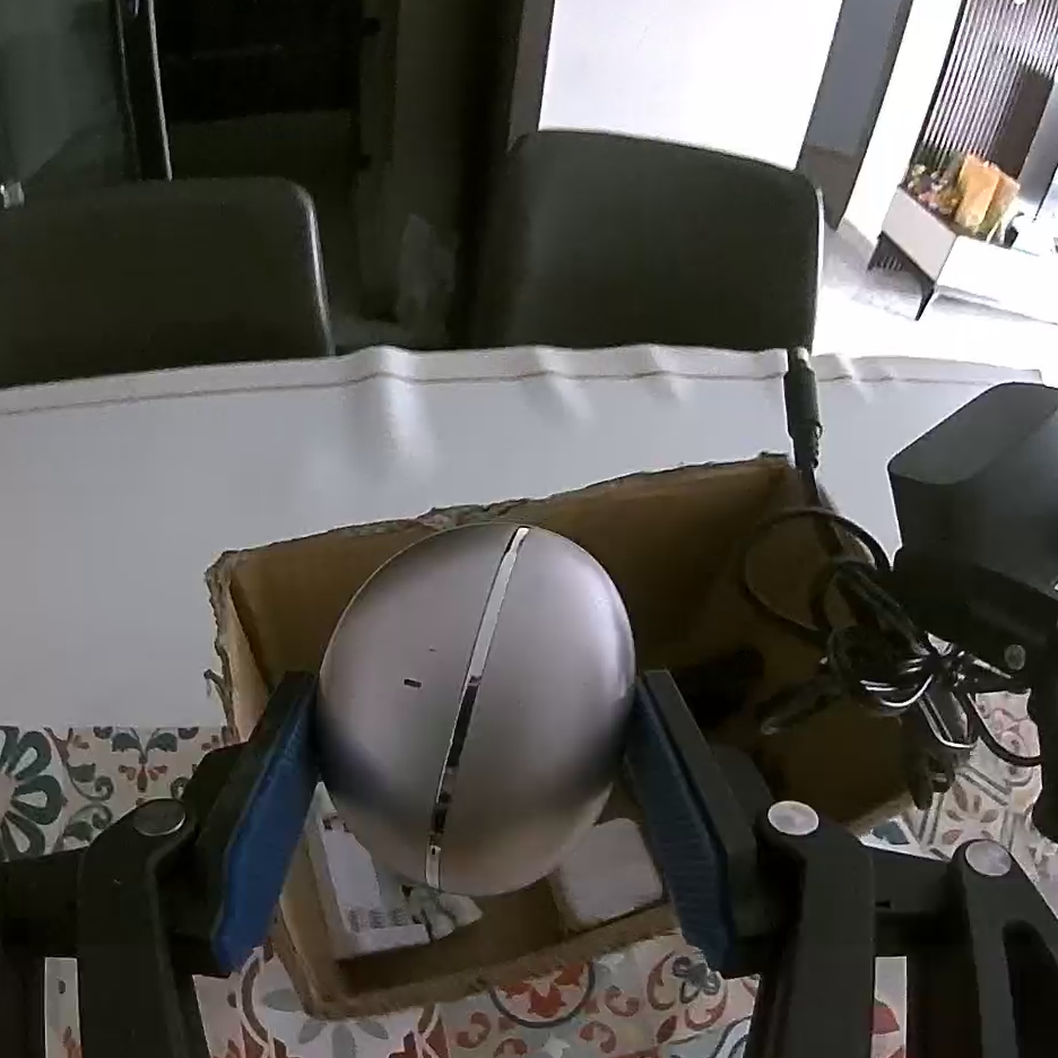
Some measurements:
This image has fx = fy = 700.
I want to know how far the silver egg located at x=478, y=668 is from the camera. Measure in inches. 3.9
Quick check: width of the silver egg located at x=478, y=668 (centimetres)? 4.9
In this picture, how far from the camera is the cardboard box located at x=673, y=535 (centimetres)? 28.5
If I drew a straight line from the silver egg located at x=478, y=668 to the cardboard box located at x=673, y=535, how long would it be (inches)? 8.0
